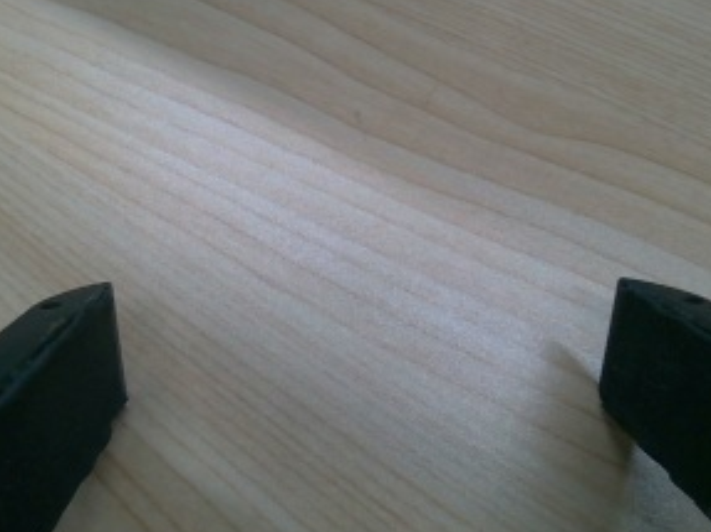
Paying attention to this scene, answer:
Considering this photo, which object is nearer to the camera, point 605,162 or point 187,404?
point 187,404

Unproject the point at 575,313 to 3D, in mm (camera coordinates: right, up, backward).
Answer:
(43, -9, -110)

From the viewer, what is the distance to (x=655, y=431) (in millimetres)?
77

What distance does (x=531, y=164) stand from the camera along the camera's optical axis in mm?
127

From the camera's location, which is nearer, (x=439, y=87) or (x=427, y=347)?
(x=427, y=347)

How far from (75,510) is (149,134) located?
3.21 inches

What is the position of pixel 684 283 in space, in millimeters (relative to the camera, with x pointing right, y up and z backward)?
(67, -4, -115)

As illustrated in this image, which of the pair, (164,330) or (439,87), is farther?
(439,87)

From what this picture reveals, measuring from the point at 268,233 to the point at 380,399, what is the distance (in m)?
0.042

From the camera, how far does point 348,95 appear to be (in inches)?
5.26

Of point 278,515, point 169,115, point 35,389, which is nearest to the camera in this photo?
point 35,389

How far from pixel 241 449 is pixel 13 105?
10.2 centimetres

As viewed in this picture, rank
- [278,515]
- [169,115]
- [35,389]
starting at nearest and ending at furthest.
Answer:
[35,389], [278,515], [169,115]

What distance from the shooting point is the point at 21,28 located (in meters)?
0.139

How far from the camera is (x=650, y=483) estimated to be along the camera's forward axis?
96mm

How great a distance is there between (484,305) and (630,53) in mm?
88

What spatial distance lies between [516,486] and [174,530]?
5.8 cm

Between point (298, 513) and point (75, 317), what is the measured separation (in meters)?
0.048

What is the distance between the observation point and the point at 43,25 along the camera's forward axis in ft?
0.458

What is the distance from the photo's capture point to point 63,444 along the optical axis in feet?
0.219

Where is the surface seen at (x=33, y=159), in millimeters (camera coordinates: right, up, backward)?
(-75, 25, -119)

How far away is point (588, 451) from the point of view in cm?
9.7

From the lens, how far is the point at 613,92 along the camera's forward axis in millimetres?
139
